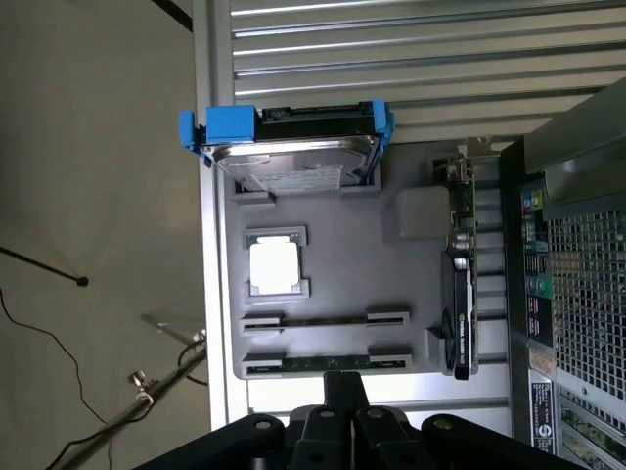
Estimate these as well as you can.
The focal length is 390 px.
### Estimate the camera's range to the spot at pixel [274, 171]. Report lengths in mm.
about 255mm

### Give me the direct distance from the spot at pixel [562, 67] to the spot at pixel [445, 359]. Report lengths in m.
about 0.29m

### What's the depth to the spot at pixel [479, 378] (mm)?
about 344mm

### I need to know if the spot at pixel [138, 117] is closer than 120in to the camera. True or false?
true

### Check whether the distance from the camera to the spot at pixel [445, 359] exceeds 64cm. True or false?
false

